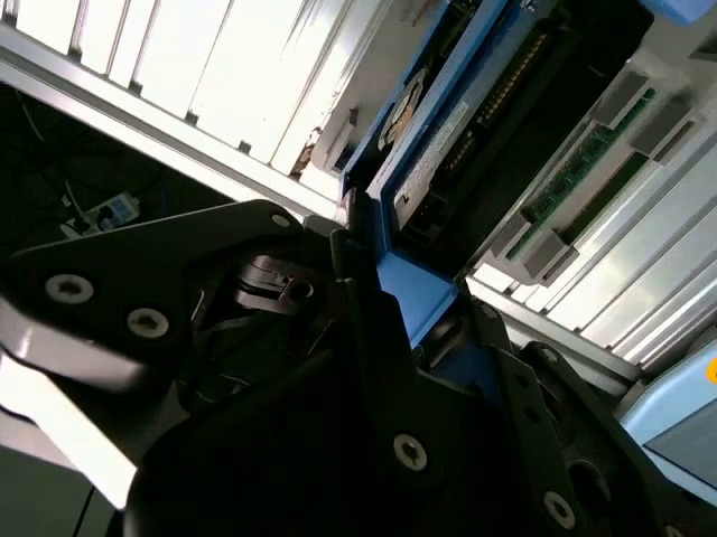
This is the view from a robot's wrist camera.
Query: Where along the depth axis is the disk at (421, 297), counting from the camera?
A: 6.2 centimeters
B: 9.0 centimeters
C: 12.8 centimeters
D: 4.4 centimeters
Result: C
Query: Where along the depth axis is the spot at (297, 262), counting from the camera?
A: 24.4 centimeters
B: 5.0 centimeters
C: 53.6 centimeters
D: 11.1 centimeters
Result: D
Query: Where along the depth axis is the spot at (467, 227), counting from the camera?
A: 6.8 centimeters
B: 2.0 centimeters
C: 12.8 centimeters
D: 3.7 centimeters
Result: C
Query: Where along the depth axis is the spot at (262, 399), counting from the camera?
A: 50.0 centimeters
B: 13.6 centimeters
C: 7.1 centimeters
D: 26.1 centimeters
Result: C
Query: Where along the depth axis is the spot at (634, 261), counting from the camera?
A: 8.7 centimeters
B: 4.3 centimeters
C: 17.6 centimeters
D: 35.6 centimeters
Result: D
Query: Where along the depth axis is the spot at (608, 55), counting from the camera?
A: 20.7 centimeters
B: 10.7 centimeters
Result: B
Query: The spot at (555, 235): how much farther than the spot at (509, 386)?
A: 48.8 centimeters
B: 23.5 centimeters
C: 33.8 centimeters
D: 16.3 centimeters
Result: B
